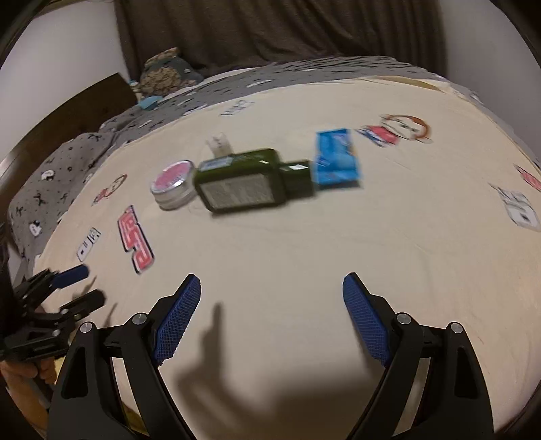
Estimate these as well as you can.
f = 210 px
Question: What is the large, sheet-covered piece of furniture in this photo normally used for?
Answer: Sleeping or resting

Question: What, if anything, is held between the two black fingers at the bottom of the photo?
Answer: Nothing is held between the two black fingers.

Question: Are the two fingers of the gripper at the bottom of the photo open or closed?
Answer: Open

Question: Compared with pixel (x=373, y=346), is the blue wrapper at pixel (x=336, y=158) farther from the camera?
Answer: Yes.

